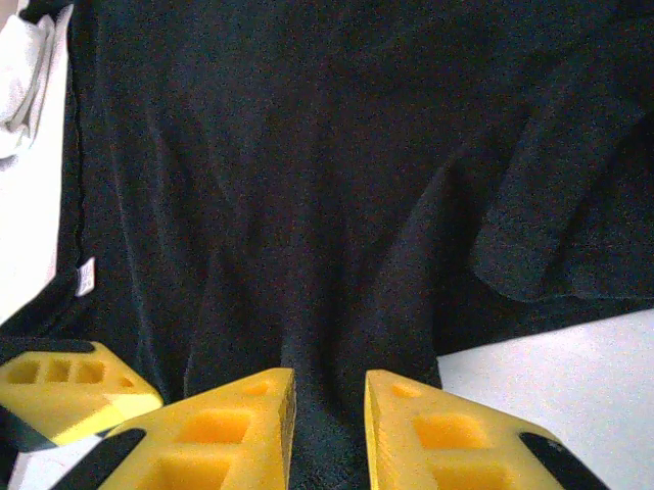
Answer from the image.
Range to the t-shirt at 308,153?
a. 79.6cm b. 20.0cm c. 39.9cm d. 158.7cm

b. 20.0cm

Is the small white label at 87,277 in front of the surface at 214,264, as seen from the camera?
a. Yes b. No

b. No

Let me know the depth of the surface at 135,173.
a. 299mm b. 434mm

a. 299mm

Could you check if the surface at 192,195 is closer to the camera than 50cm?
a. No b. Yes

b. Yes

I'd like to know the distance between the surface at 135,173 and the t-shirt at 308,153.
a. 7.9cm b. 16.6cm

b. 16.6cm

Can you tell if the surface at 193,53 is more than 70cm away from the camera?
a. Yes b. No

b. No

